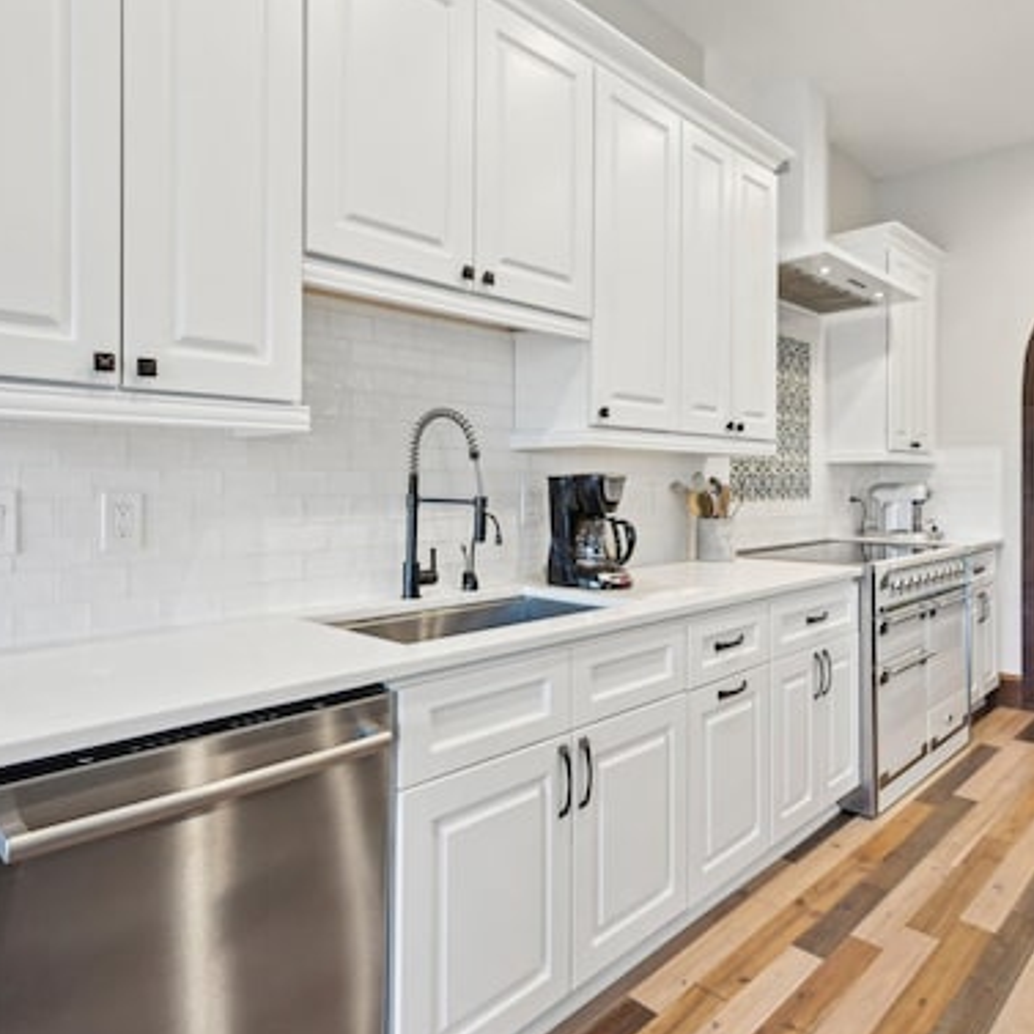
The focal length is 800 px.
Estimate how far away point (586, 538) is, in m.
2.492
